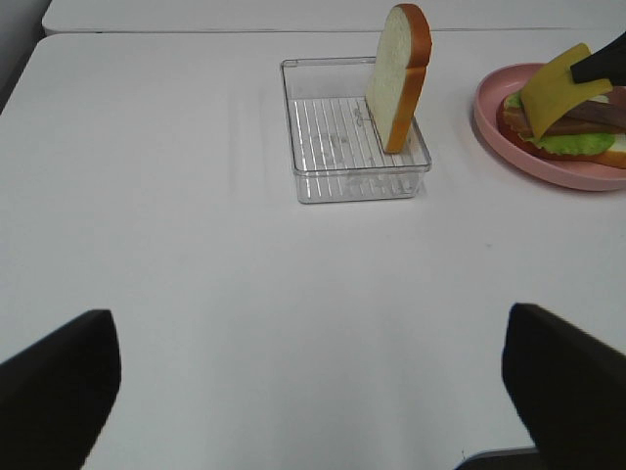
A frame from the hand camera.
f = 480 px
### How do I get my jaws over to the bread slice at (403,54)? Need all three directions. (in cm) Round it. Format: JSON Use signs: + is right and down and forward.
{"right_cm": 9, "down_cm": -5, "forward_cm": 39}

